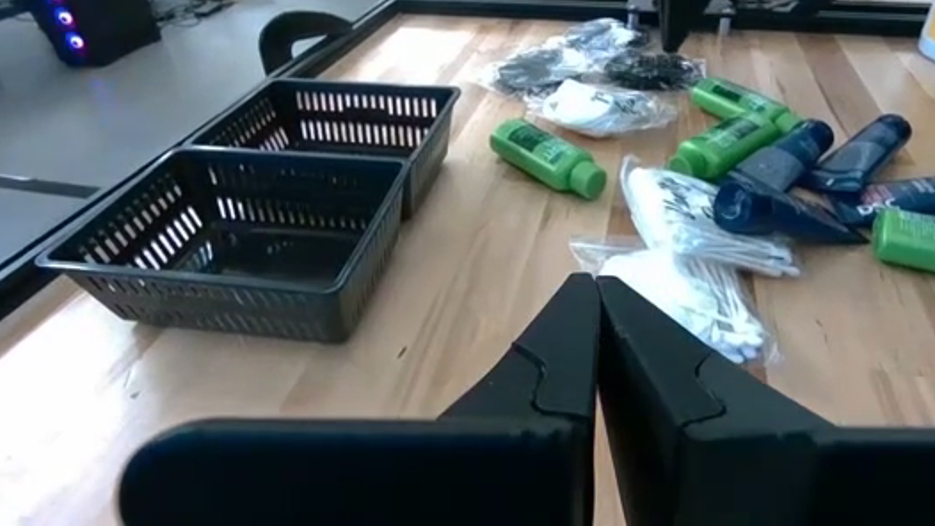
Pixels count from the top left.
the green tube near <928, 242> side relative to gripper (left/right) = right
the green tube near <928, 242> along-axis offset from fingertips = 209 millimetres
sideways move to the white packet near <667, 196> = right: 67 millimetres
remaining gripper advance to the white packet near <667, 196> = 234 millimetres
